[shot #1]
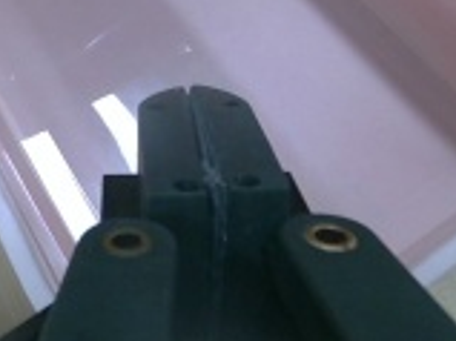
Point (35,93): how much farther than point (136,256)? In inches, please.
6.1
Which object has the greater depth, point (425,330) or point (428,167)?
point (428,167)
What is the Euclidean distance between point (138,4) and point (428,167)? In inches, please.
4.8
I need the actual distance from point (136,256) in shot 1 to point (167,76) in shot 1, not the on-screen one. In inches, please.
6.6
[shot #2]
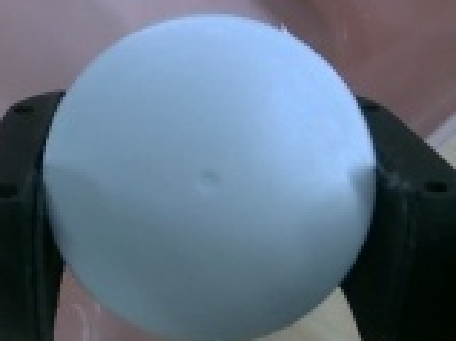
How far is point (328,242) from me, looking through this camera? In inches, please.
3.3
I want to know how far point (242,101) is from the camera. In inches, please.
3.2
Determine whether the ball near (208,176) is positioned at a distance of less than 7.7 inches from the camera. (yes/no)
yes
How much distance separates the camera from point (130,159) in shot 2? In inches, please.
3.2
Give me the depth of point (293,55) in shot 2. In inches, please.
3.3
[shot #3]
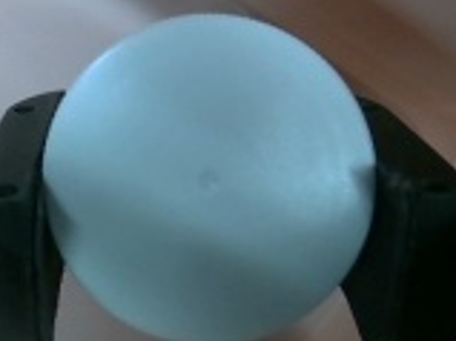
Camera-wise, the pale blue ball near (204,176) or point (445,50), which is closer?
pale blue ball near (204,176)
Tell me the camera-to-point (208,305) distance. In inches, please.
3.3
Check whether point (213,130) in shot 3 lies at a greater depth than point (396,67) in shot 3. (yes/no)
no
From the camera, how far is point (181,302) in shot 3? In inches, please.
3.3
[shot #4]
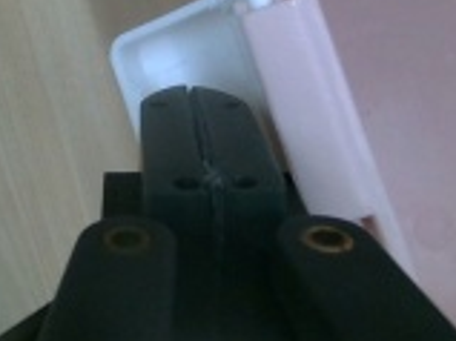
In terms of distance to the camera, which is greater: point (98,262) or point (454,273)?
point (454,273)
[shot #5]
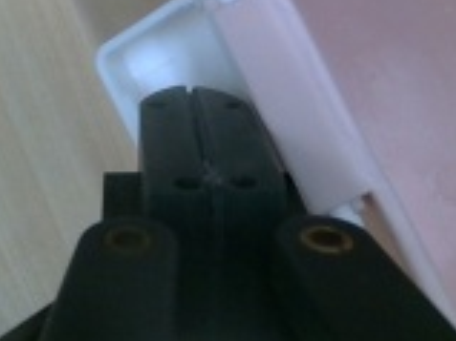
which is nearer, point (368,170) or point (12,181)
point (368,170)
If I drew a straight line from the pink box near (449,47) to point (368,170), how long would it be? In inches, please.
5.5
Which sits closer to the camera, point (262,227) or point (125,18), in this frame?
point (262,227)
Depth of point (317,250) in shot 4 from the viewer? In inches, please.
2.9
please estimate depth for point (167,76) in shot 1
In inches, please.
9.1
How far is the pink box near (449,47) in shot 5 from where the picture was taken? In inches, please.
8.4
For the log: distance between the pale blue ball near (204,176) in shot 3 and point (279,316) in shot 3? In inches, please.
0.8
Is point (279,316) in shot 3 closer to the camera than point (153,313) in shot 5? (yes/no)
no
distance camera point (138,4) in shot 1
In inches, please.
9.5
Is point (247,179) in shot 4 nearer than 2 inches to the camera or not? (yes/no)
no
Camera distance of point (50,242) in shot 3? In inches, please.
3.2
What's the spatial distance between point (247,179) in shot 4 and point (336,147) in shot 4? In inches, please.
0.5
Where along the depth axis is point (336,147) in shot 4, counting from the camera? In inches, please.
3.3
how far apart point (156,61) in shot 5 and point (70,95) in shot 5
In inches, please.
3.7
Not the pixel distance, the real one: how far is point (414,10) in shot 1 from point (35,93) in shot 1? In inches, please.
5.8
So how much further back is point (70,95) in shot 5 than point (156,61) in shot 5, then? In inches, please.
3.3
